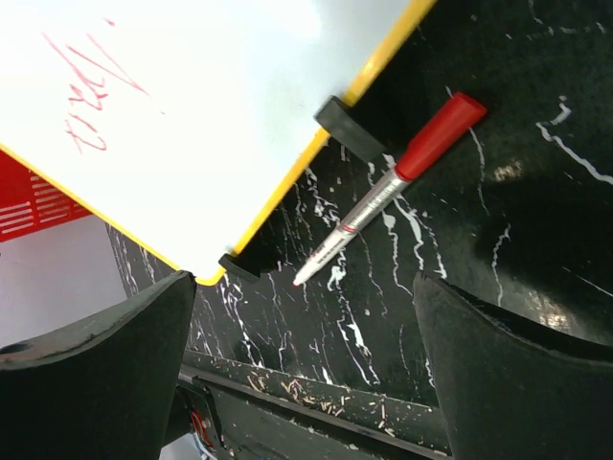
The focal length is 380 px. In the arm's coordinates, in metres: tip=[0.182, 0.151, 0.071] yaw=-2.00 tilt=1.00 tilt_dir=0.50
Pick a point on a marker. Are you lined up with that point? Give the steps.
Marker: pixel (463, 110)
Where the gripper would land if lowered vertically: (408, 245)
Offset right in the picture ≈ 0.026 m
Offset up in the picture ≈ 0.065 m
Picture right, in the arm's axes = (cos(yaw), sin(yaw)) = (cos(-2.00), sin(-2.00)) = (-0.416, -0.909)
Picture up, in the arm's axes = (-sin(yaw), cos(yaw)) = (0.909, -0.416)
Move = offset right * picture right + offset up * picture up = 0.026 * (-0.416, -0.909) + 0.065 * (0.909, -0.416) = (0.048, -0.051) m
New position = tip + move = (0.182, 0.151) + (0.048, -0.051) = (0.230, 0.100) m
Distance to move = sqrt(0.048^2 + (-0.051)^2) = 0.070 m
Lined up (within 0.02 m)? 0.070 >= 0.02, so no
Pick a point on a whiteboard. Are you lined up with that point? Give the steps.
Whiteboard: pixel (167, 112)
Where the gripper would land if lowered vertically: (408, 245)
Offset right in the picture ≈ -0.109 m
Offset up in the picture ≈ 0.063 m
Picture right, in the arm's axes = (cos(yaw), sin(yaw)) = (cos(-2.00), sin(-2.00)) = (-0.416, -0.909)
Picture up, in the arm's axes = (-sin(yaw), cos(yaw)) = (0.909, -0.416)
Move = offset right * picture right + offset up * picture up = -0.109 * (-0.416, -0.909) + 0.063 * (0.909, -0.416) = (0.103, 0.073) m
New position = tip + move = (0.182, 0.151) + (0.103, 0.073) = (0.285, 0.224) m
Distance to move = sqrt(0.103^2 + 0.073^2) = 0.126 m
Lined up (within 0.02 m)? 0.126 >= 0.02, so no
